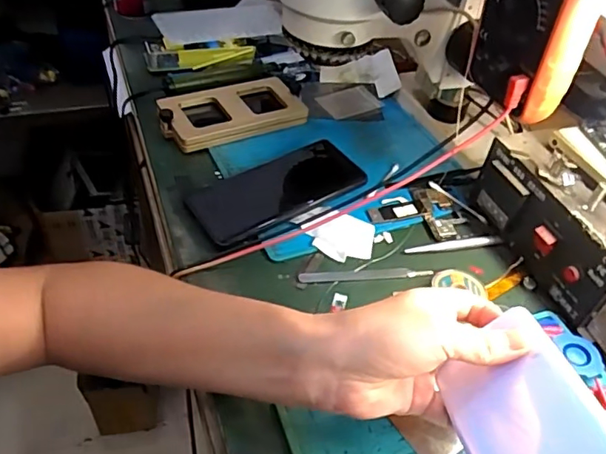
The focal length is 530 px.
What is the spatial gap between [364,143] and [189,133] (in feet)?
0.65

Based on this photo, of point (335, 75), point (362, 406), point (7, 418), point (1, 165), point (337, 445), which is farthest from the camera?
point (1, 165)

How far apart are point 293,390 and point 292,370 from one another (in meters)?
0.01

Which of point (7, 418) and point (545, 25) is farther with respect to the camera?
point (7, 418)

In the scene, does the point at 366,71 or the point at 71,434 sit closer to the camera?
the point at 366,71

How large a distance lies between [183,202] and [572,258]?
0.34 meters

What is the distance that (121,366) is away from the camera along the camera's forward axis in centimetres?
35.9

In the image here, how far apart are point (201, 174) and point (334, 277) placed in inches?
7.00

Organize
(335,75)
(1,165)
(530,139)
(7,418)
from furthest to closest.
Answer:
(1,165) → (7,418) → (335,75) → (530,139)

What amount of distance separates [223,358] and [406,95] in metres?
0.46

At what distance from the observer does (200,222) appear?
1.579 feet

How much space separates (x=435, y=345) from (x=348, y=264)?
0.599 ft

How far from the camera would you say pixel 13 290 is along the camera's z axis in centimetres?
36.6

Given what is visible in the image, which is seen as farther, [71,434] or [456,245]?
[71,434]

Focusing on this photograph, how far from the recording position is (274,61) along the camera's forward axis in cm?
67.7

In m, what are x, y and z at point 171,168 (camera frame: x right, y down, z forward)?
(-0.131, -0.058, 0.533)

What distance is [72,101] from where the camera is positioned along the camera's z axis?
100.7cm

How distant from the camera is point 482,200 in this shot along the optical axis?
501mm

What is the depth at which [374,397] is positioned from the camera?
30.1 cm

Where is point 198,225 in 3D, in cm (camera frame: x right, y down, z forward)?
(-9.4, -0.2, 48.3)

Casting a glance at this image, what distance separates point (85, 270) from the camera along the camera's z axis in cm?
38.5

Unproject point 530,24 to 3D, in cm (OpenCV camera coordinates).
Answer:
(16.3, -14.5, 38.0)

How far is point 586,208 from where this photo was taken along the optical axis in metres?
0.42
